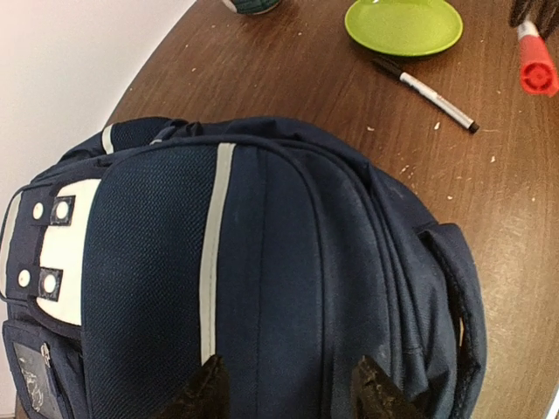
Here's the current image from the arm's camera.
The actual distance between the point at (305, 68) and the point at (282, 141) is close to 21.3 cm.
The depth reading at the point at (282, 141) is 17.2 cm.
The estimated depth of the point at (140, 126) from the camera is 26.1 cm.
